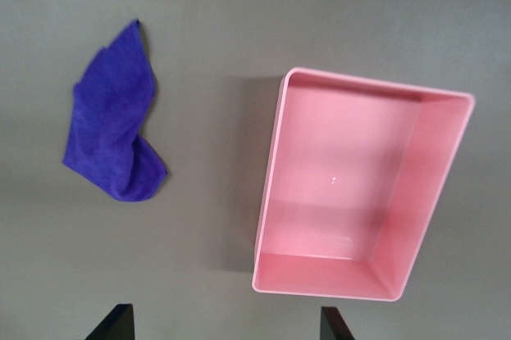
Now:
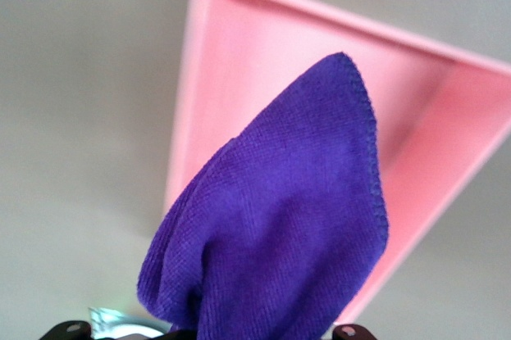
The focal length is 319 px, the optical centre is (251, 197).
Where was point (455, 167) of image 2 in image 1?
[442, 155]
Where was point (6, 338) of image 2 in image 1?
out of view
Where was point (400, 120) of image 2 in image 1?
[396, 138]
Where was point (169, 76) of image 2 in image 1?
[239, 133]
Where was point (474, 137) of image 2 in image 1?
[447, 133]
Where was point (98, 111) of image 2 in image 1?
[188, 165]
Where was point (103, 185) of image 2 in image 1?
[186, 225]
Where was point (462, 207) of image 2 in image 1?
[454, 195]
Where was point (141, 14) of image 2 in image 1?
[222, 97]
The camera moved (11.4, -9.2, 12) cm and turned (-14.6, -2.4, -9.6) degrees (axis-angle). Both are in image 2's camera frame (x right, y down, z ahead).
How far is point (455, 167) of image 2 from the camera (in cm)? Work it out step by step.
Same point in image 1: (442, 155)
Lens distortion: small
Without the rotation = (442, 155) rotated by (14.6, 2.4, 9.6) degrees = (484, 103)
Shift in y = 103 − 167 = -64 px
Pixels from centre = 103 − 197 = -94 px
Depth = (focal length × move down − pixels from centre × move ahead) ÷ shift = (319 × (-9.2) − (-94) × 12) ÷ (-64) = (-2934.8 − (-1128)) ÷ (-64) = -1806.8 ÷ (-64) = 28.2 cm
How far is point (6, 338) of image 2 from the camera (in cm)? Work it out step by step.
Same point in image 1: out of view, so can't triangulate
Estimated depth ≈ 69.4 cm
